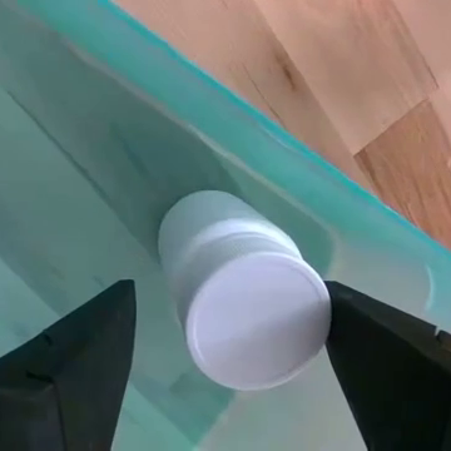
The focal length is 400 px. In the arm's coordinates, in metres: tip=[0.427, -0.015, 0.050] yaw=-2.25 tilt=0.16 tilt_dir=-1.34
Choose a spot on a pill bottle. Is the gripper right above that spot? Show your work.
Pill bottle: pixel (241, 291)
Where the gripper would land: (234, 295)
Offset right in the picture ≈ -0.003 m
Offset up in the picture ≈ 0.008 m
Picture right, in the arm's axes = (cos(yaw), sin(yaw)) = (cos(-2.25), sin(-2.25)) = (-0.628, -0.778)
Picture up, in the arm's axes = (-sin(yaw), cos(yaw)) = (0.778, -0.628)
Move = offset right × picture right + offset up × picture up = -0.003 × (-0.628, -0.778) + 0.008 × (0.778, -0.628) = (0.008, -0.003) m
Target = tip + move = (0.427, -0.015) + (0.008, -0.003) = (0.435, -0.018) m
Distance to move = √(0.008² + (-0.003)²) = 0.009 m
Lined up (within 0.02 m)? 0.009 < 0.02, so yes
